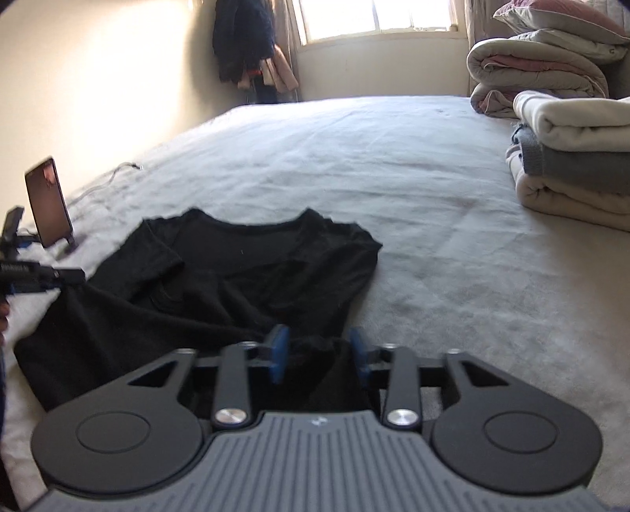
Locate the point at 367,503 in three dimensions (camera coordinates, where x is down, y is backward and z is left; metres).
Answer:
(0.039, -0.035, -0.008)

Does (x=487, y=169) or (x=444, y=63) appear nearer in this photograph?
(x=487, y=169)

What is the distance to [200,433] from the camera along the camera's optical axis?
49 mm

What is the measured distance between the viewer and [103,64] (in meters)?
1.229

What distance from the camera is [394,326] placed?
0.594 ft

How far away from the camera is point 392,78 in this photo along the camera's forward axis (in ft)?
6.763

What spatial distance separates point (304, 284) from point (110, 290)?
22.2cm

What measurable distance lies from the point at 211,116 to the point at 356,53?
139.5 centimetres

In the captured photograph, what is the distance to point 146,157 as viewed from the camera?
3.446 feet

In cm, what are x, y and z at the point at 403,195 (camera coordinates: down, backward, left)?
(-7.9, -33.8, -10.3)

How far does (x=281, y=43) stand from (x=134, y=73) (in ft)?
4.390

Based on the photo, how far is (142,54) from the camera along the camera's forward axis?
4.817 feet

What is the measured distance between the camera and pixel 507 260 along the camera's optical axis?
21.1 centimetres

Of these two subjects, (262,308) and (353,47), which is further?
(353,47)

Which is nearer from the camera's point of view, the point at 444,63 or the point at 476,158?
the point at 476,158

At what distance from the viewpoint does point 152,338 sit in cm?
17.0

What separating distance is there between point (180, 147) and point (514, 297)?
3.944 ft
